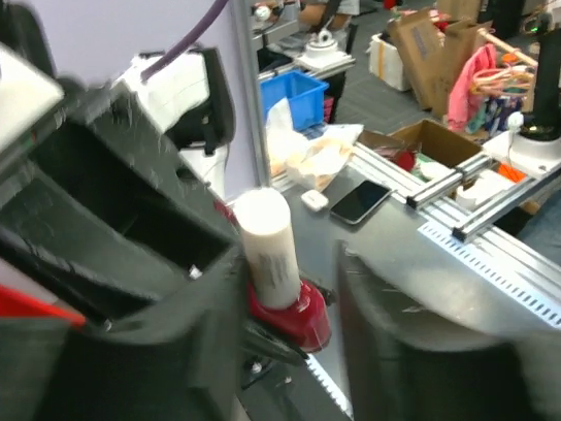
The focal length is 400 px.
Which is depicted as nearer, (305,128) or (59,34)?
(59,34)

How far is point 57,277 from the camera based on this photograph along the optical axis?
137 millimetres

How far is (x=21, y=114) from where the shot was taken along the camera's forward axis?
5.62 inches

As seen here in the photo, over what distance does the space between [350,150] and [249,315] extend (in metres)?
0.84

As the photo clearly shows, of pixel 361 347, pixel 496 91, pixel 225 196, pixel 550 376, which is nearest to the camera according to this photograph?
pixel 550 376

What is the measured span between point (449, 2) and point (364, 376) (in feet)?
14.32

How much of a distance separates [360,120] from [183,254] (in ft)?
8.75

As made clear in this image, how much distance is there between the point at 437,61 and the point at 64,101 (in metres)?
2.92

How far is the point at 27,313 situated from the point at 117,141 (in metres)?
0.69

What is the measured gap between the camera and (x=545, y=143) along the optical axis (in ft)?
2.79

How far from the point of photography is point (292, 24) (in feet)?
3.08

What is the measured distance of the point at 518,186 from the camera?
33.62 inches

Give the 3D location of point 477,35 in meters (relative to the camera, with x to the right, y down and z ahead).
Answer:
(1.128, -0.998, 2.231)

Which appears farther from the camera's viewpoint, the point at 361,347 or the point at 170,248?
the point at 170,248

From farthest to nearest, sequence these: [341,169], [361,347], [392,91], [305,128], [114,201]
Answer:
[392,91] > [305,128] > [341,169] > [114,201] > [361,347]

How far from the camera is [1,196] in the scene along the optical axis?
0.12 m

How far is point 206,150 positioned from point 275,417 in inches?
15.21

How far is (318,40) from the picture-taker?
1.37 meters

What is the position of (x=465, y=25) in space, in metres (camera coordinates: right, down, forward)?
(1.110, -1.111, 2.343)

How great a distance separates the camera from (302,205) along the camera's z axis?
35.76 inches

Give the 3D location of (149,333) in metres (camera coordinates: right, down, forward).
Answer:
(-0.022, 0.021, 0.068)

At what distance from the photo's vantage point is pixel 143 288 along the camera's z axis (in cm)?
14.2

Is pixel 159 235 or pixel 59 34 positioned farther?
pixel 59 34
